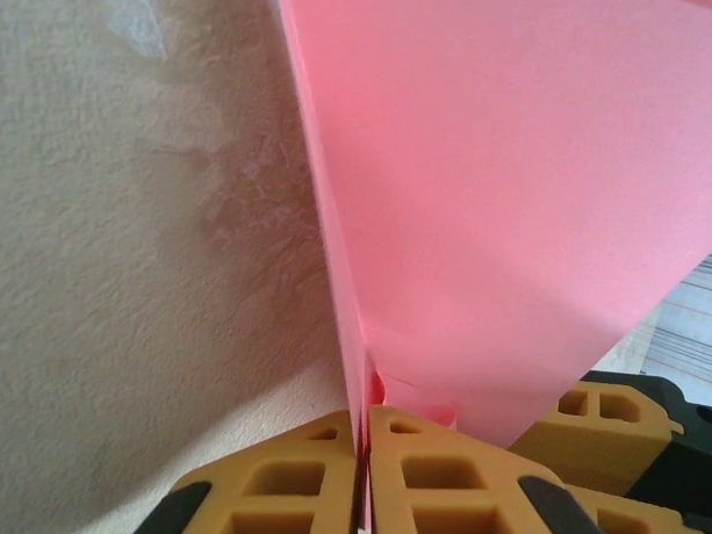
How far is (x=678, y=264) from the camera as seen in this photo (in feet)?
0.304

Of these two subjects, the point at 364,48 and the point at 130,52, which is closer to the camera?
the point at 130,52

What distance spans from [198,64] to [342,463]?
6.4cm

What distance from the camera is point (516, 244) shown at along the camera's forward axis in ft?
0.317

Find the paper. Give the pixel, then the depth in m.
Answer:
(512,194), 0.093 m

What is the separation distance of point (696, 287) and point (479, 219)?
0.628 meters

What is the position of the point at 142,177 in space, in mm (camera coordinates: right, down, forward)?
(-32, -14, 67)

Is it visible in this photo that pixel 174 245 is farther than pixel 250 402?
No

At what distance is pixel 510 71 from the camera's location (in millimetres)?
86

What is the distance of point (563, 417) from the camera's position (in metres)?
0.126

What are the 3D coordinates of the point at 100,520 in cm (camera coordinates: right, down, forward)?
(-4.6, 4.5, 8.1)

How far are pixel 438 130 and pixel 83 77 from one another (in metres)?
0.061

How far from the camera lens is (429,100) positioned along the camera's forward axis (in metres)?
0.087

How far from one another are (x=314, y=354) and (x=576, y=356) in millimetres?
62

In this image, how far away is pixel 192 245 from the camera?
0.252 ft

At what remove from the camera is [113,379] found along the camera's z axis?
0.243 feet

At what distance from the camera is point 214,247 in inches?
3.16

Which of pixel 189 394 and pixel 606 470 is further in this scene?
pixel 606 470
